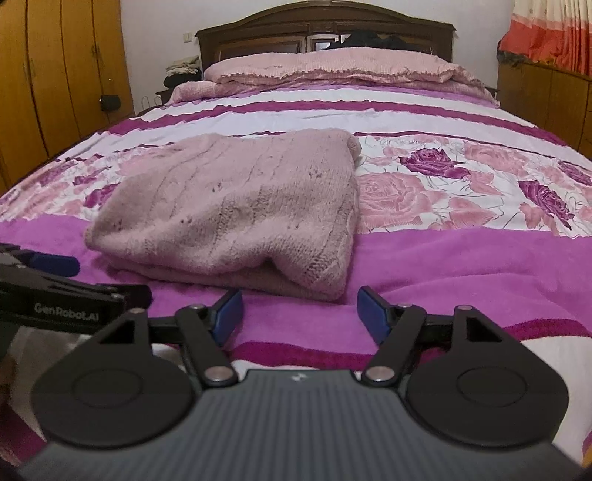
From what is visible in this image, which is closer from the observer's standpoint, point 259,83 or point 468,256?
point 468,256

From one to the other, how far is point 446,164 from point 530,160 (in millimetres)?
220

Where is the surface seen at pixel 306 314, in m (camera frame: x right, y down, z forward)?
(0.003, 0.051, 0.156)

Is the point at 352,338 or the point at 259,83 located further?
the point at 259,83

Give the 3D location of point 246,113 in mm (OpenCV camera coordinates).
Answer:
(-136, -284, 634)

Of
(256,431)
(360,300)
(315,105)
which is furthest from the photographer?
(315,105)

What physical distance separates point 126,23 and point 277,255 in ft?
10.557

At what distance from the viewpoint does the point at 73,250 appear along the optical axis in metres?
0.212

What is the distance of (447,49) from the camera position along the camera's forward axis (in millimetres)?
1646

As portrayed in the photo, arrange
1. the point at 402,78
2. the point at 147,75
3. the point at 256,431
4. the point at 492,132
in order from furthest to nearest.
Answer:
the point at 147,75 > the point at 402,78 > the point at 492,132 > the point at 256,431

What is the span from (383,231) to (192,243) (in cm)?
14.0

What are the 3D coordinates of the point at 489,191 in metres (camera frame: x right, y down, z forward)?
(0.209, -0.040, 0.251)

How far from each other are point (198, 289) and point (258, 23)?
2342mm

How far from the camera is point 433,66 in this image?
3.735 ft

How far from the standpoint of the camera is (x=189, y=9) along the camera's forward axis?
1734mm

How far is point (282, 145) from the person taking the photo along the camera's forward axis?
0.241 meters

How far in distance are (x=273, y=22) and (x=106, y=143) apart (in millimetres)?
1851

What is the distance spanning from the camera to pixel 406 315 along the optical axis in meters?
0.085

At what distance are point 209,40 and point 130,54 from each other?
3.259 ft

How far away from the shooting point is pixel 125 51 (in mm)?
1978

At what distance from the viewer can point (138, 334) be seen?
0.215 ft

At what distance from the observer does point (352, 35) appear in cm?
163.7

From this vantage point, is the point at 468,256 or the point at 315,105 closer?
the point at 468,256
